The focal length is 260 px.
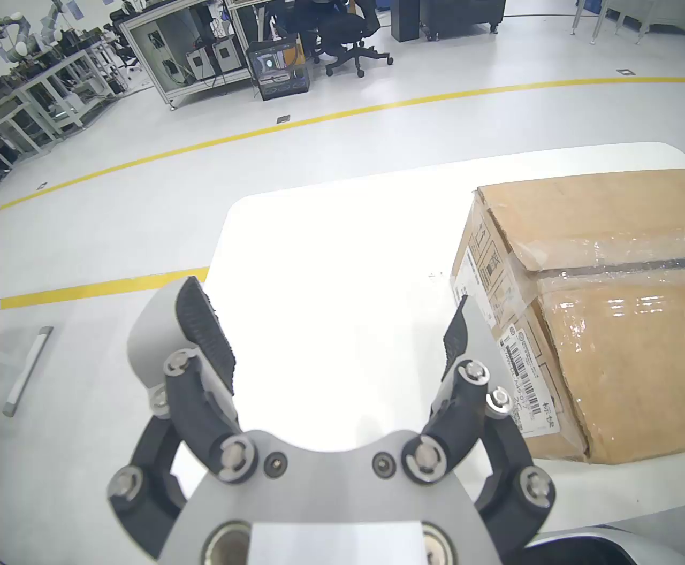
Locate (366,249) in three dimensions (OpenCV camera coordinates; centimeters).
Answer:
(5.8, -6.1, 44.9)

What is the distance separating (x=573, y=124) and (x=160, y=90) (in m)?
3.699

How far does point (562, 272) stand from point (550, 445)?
0.431ft

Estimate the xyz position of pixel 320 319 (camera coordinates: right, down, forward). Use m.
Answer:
(-0.019, 0.053, 0.392)

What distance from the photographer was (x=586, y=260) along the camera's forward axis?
0.189 m

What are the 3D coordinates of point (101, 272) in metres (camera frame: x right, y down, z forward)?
(-1.402, -0.073, 1.476)

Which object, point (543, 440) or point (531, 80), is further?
point (531, 80)

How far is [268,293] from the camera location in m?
0.435

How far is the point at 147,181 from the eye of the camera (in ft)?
6.468

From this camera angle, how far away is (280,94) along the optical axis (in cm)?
234.0

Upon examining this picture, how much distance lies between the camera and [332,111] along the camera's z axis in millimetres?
2035

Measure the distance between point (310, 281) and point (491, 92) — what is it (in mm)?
2341

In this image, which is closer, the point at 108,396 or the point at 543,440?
the point at 543,440

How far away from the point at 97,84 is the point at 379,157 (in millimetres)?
4727

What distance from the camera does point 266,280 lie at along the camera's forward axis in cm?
45.3

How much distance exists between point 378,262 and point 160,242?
1.590 metres

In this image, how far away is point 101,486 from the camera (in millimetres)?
838

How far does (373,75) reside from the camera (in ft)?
7.496

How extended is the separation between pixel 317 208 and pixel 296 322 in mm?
254

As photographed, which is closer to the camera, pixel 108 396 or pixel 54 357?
pixel 108 396

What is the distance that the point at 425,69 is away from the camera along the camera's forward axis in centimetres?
219.4

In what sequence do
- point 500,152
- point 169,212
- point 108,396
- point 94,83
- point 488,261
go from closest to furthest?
point 488,261 < point 108,396 < point 500,152 < point 169,212 < point 94,83

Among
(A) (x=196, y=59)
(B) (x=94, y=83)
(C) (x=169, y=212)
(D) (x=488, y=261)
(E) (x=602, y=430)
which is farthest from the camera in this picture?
(B) (x=94, y=83)
